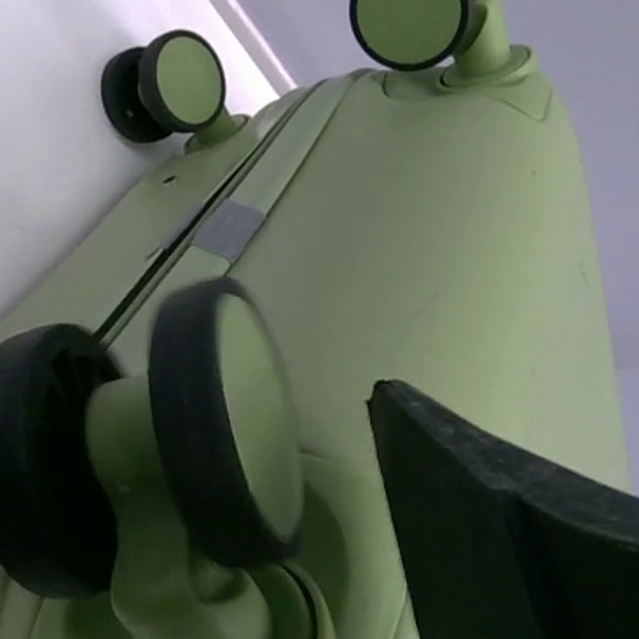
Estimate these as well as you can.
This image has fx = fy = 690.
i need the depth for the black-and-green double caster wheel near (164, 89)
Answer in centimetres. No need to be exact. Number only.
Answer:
36
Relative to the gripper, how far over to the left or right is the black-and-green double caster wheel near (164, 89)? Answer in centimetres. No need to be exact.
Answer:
2 left
